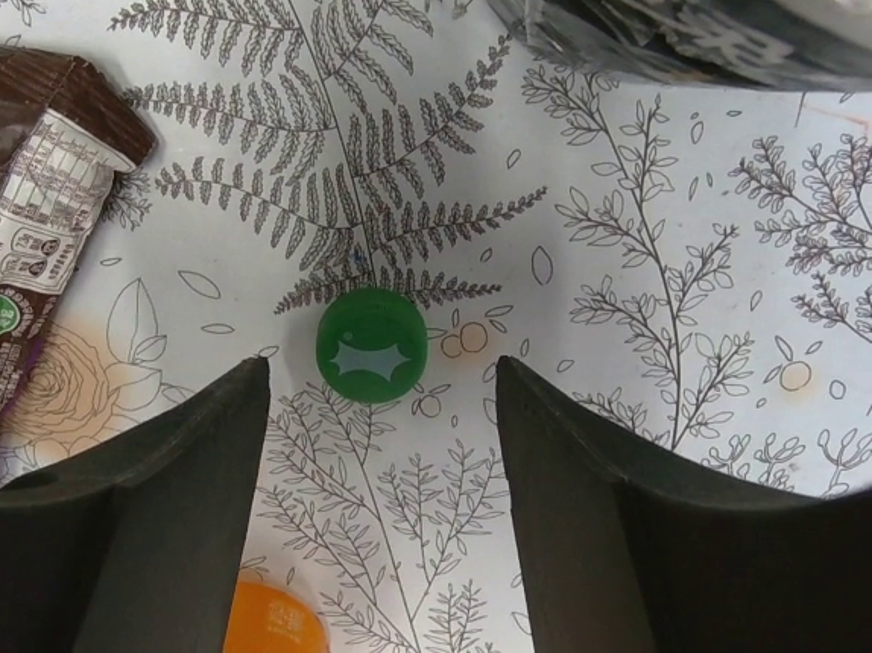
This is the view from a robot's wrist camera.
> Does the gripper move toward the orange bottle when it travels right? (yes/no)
no
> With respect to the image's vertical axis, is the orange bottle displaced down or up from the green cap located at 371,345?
down
